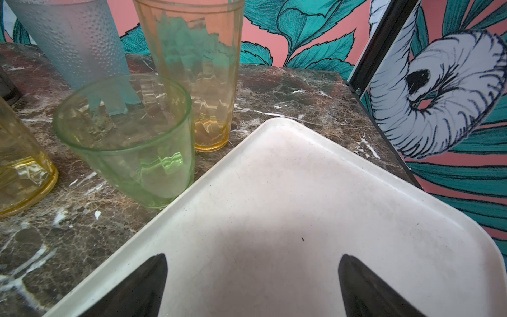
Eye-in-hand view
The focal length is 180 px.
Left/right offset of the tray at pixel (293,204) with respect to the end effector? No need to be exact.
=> 5 centimetres right
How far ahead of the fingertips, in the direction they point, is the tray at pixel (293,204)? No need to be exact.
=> ~9 centimetres
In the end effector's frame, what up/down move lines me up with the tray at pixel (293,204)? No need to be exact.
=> 4 centimetres down
